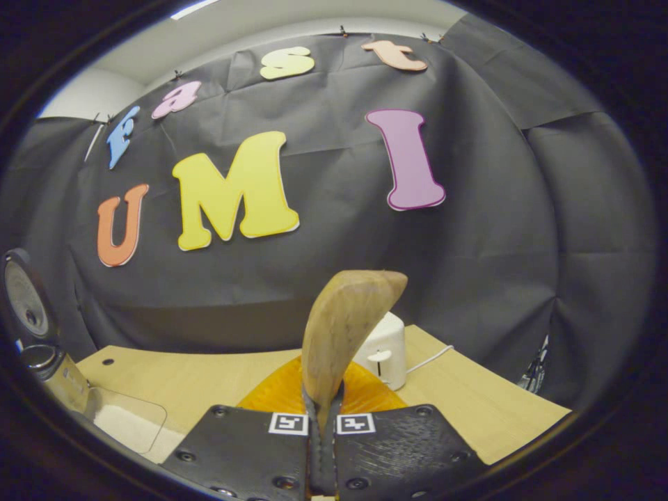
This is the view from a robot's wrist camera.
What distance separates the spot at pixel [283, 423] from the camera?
2.2 inches
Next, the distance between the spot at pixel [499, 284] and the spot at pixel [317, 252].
20.3 inches
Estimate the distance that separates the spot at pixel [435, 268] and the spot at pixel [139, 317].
36.8 inches
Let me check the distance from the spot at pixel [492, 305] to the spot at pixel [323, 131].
27.9 inches
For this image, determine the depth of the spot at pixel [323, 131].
20.9 inches
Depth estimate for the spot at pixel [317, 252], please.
20.8 inches
